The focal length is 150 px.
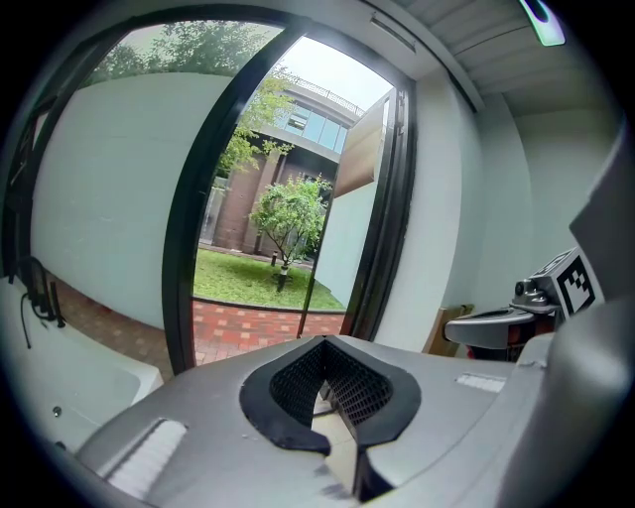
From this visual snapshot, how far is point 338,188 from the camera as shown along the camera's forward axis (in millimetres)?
1278

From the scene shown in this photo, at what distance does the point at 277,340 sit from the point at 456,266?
5.588 ft

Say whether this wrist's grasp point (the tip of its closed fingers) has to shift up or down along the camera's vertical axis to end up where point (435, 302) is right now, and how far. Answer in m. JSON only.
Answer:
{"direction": "down", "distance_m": 0.161}

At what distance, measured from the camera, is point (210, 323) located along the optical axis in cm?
137.7

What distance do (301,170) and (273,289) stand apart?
6.104 m

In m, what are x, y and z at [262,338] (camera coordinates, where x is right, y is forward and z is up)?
(-0.620, 1.450, -0.931)

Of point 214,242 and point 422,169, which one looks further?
point 214,242

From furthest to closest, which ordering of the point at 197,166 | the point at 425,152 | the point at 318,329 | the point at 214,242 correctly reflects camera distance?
the point at 214,242
the point at 318,329
the point at 425,152
the point at 197,166

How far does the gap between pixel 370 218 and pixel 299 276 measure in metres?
4.020

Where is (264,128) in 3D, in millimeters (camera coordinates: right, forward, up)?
(-2527, 5474, 5831)

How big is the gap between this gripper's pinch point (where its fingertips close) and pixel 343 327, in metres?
0.837

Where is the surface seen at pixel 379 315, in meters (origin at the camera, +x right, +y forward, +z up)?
(0.327, 0.742, -0.331)

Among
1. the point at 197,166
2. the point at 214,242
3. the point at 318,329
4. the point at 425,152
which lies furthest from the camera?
the point at 214,242

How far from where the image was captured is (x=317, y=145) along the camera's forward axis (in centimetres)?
646.0

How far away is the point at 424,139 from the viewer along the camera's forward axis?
63.2 centimetres

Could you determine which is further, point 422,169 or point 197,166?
point 422,169

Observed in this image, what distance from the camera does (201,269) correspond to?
2777 millimetres

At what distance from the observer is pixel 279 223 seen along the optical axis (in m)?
3.182

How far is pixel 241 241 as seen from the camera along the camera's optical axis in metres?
6.315

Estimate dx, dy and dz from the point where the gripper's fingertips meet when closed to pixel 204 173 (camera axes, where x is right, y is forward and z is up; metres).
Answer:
(-0.361, 0.252, 0.305)

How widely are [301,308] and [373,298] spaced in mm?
1845

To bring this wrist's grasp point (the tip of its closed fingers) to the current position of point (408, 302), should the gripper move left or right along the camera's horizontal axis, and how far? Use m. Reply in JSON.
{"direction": "right", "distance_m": 0.428}

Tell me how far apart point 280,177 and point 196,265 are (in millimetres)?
5342

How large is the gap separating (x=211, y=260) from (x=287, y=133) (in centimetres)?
650.0

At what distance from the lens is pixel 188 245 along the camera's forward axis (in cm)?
37.7

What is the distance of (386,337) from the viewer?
2.275 feet
